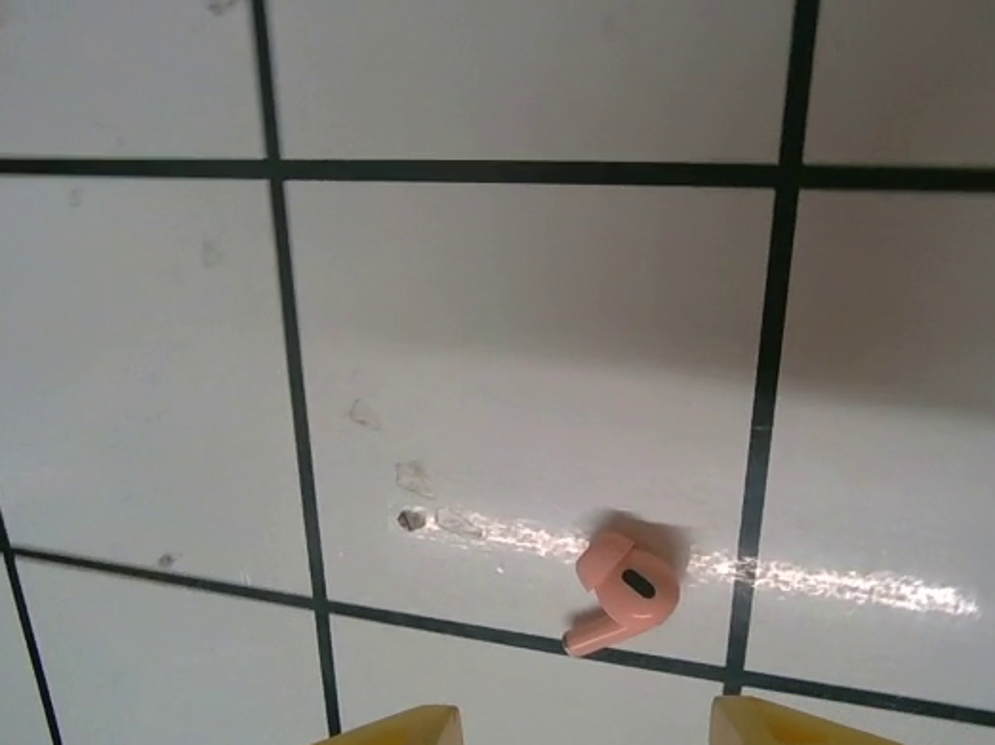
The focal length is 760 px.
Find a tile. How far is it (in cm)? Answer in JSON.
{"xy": [124, 361], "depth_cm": 17.6}
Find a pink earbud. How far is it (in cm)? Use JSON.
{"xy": [633, 582], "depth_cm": 14.7}
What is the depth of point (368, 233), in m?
0.150
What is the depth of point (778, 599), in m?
0.152
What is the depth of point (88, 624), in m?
0.210
